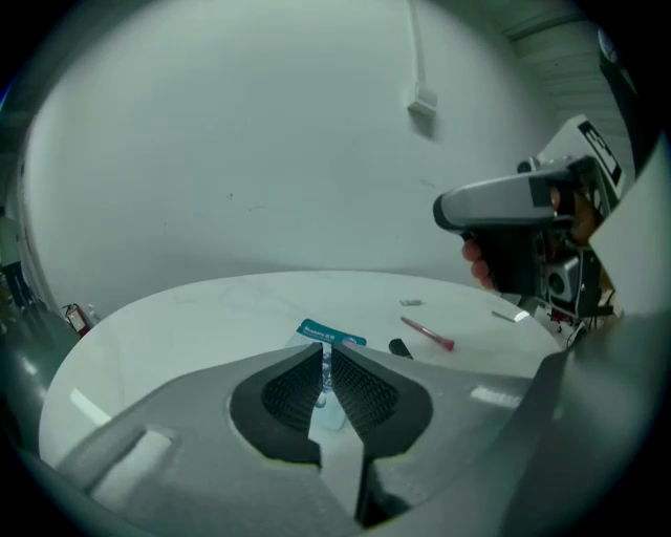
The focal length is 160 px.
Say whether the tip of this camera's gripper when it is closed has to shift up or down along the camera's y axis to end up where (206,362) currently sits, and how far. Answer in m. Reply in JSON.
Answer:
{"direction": "down", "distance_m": 0.090}

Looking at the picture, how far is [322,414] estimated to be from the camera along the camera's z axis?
14.9 centimetres

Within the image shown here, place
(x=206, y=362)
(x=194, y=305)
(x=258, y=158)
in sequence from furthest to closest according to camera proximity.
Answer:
(x=258, y=158)
(x=194, y=305)
(x=206, y=362)

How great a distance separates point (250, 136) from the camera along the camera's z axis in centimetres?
30.7

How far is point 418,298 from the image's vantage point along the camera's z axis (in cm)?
40.5

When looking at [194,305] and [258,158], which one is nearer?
[194,305]

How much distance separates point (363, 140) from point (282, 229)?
1.099 ft

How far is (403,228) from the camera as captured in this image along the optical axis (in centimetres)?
48.9

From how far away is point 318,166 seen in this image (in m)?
0.37

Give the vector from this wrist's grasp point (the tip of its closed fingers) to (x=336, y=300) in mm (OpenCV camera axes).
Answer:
(-5, 24, 260)

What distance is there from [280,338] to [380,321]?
0.20 m

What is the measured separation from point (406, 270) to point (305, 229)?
1.271 feet

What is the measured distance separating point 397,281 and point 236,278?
0.49 metres

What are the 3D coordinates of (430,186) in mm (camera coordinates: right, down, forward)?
(316, -270, 442)

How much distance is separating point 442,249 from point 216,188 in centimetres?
78.2

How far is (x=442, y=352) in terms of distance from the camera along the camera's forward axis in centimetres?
24.0

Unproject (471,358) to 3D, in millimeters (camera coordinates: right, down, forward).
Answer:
(260, 173, 221)

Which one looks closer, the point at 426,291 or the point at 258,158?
the point at 258,158

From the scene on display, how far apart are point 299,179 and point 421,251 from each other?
47.4 cm

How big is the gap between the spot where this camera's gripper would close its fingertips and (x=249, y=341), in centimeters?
20.8

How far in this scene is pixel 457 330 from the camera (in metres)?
0.29

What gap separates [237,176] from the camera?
13.49 inches

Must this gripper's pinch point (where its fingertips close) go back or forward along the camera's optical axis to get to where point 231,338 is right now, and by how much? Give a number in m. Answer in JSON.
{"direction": "forward", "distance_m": 0.121}

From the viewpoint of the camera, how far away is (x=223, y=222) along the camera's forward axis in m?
0.38

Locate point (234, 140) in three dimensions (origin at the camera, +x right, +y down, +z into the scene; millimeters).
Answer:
(-258, -329, 301)

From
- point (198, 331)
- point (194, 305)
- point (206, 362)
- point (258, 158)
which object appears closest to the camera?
point (206, 362)
